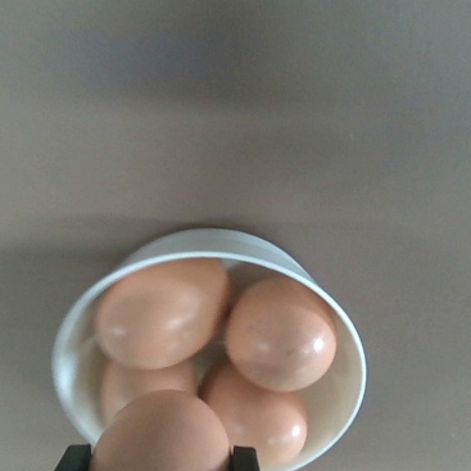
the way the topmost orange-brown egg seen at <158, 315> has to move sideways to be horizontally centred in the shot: right.
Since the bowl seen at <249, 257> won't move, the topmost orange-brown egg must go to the right in the image to meet it.
